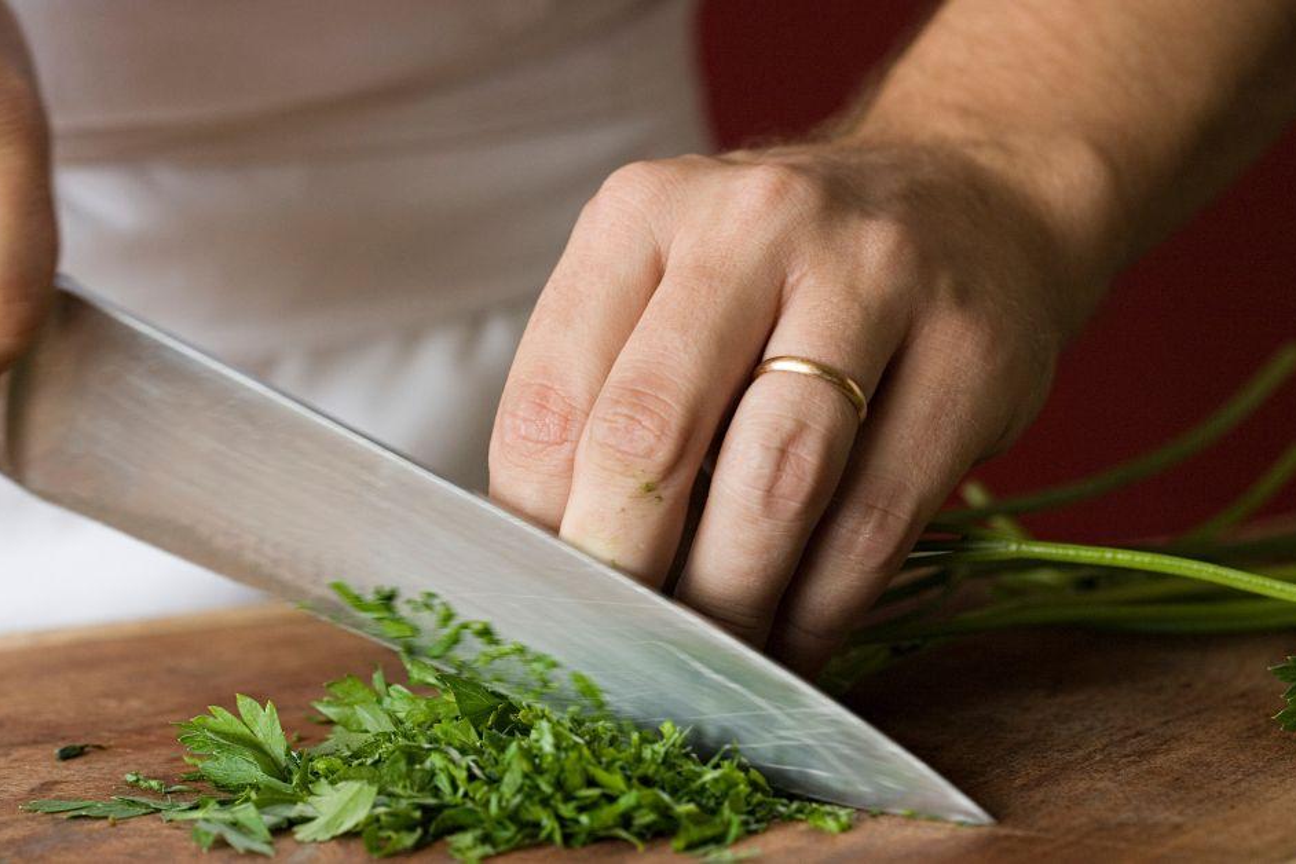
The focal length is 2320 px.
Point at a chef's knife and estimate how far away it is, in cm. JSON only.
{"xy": [406, 537], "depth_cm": 43.8}
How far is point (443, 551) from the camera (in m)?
0.434
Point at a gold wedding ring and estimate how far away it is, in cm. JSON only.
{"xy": [817, 373], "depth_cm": 41.4}
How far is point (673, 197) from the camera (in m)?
0.429
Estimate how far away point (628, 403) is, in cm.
40.7
